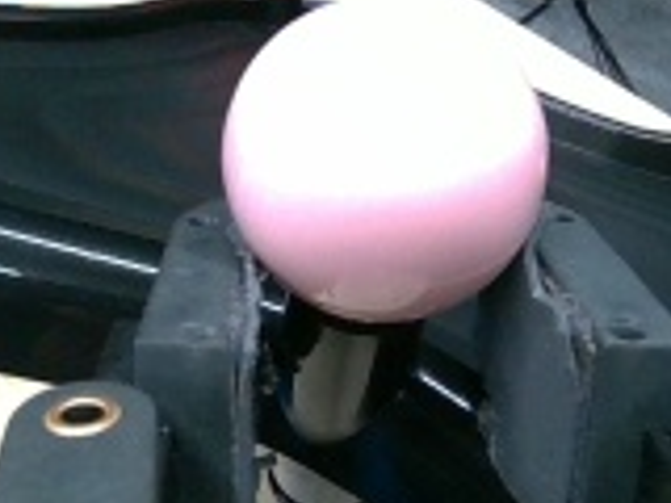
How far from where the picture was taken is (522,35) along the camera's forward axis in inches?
22.10

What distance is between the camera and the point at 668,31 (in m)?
1.742

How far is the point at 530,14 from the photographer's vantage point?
5.657 ft

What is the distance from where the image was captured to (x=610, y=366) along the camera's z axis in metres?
0.075
